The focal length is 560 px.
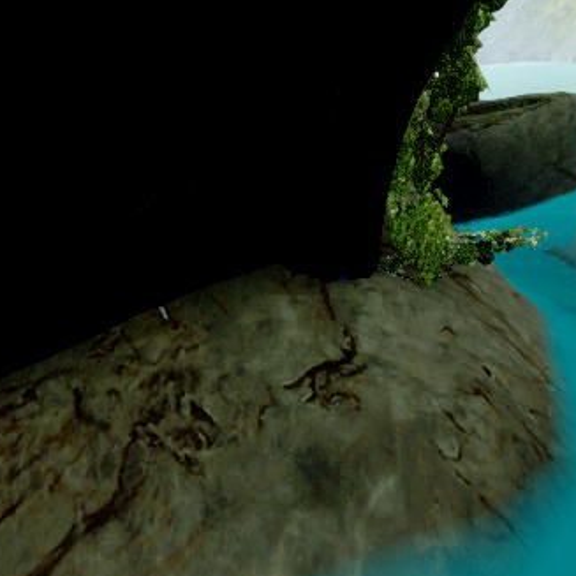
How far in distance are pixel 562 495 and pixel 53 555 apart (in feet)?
9.21

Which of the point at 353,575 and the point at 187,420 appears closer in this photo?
the point at 353,575

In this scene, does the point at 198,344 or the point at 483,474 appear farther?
the point at 198,344

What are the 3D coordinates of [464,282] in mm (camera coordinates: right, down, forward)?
(1528, -66, 4813)

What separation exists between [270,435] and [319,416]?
304 millimetres

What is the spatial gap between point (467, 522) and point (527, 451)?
23.6 inches

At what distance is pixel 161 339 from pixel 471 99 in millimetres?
2487

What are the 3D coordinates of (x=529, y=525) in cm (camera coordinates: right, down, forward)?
(135, 128, 332)

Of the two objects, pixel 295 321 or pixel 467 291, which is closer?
pixel 295 321

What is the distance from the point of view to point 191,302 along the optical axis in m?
4.06

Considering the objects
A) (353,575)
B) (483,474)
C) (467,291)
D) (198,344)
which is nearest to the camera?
(353,575)

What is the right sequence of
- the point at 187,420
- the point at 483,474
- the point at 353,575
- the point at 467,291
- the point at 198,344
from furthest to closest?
the point at 467,291 > the point at 198,344 > the point at 187,420 > the point at 483,474 > the point at 353,575

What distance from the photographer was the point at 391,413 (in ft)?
11.7

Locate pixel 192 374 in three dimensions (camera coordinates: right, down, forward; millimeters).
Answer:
(-574, 498, 3761)

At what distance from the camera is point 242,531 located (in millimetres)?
3284

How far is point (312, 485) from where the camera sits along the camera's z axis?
337 centimetres

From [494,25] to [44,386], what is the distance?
61499 mm

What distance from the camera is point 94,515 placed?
3389mm

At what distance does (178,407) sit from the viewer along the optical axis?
3656mm

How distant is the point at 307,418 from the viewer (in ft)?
11.6

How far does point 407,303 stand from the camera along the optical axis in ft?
14.0

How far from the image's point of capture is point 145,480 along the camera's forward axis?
11.3ft

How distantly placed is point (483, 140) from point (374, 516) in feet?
18.3
